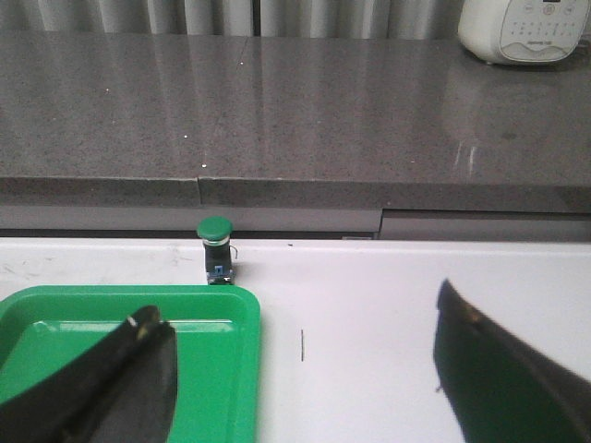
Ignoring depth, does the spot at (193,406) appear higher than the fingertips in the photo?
No.
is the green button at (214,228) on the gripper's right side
No.
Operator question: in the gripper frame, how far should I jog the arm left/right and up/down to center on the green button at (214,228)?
Left by 9.0 cm and down by 11.9 cm.
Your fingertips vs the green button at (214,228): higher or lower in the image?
Lower.
